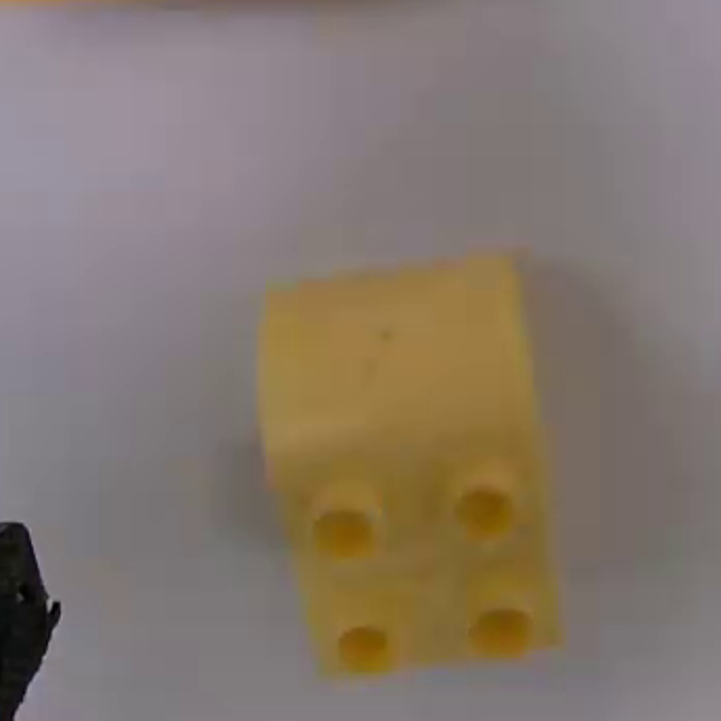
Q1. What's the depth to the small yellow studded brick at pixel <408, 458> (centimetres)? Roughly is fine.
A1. 9 cm

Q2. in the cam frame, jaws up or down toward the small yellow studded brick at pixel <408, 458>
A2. up

